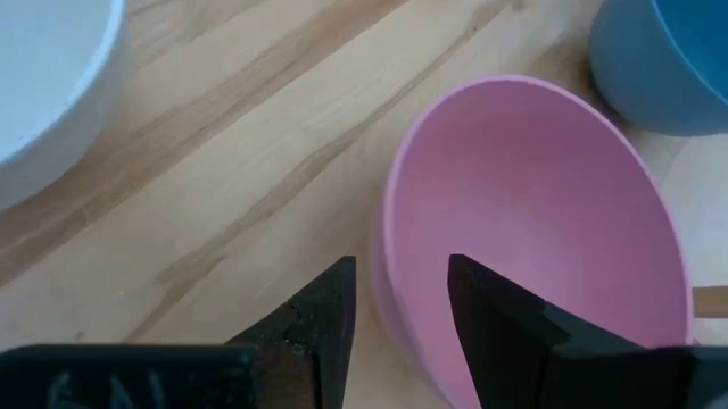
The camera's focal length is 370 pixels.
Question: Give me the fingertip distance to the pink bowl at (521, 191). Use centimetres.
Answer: 12.1 centimetres

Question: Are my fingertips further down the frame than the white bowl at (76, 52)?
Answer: yes

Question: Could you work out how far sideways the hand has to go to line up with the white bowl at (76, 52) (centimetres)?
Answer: left by 11.8 centimetres

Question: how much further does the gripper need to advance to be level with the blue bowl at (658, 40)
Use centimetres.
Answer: 14.3 centimetres

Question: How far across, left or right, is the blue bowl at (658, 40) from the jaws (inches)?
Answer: right by 6.5 inches

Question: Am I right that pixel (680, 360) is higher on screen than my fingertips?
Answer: no

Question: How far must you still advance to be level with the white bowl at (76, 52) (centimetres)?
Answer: 5.1 centimetres

